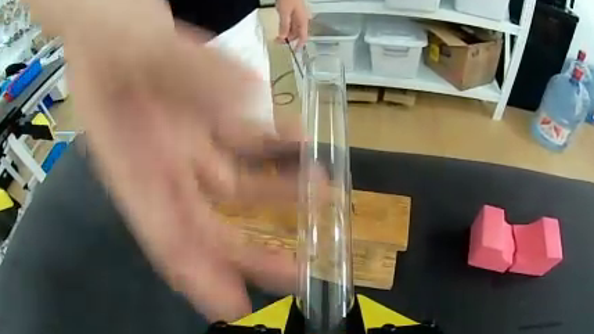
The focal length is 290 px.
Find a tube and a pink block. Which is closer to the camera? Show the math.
Tube: at (326, 288), depth ≈ 9.9 cm
Pink block: at (492, 243), depth ≈ 21.1 cm
Comparison: 9.9 < 21.1
Closer to the camera: tube
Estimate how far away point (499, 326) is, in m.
0.201
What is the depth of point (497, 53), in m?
1.238
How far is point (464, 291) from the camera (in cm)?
22.3
